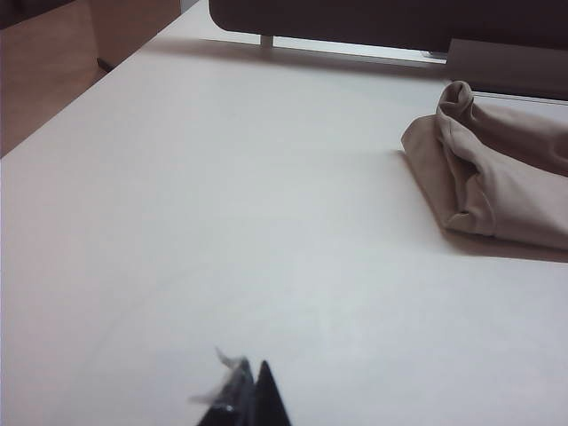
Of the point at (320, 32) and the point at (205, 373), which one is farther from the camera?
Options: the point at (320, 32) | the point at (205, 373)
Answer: the point at (320, 32)
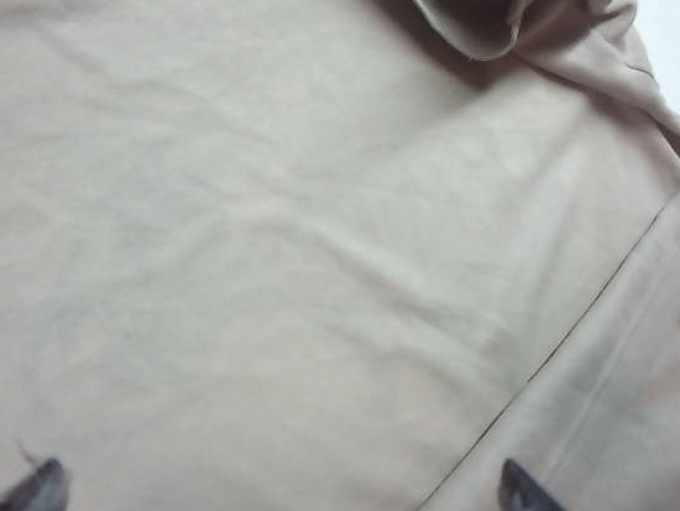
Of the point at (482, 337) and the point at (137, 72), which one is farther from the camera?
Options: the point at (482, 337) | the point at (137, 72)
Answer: the point at (482, 337)
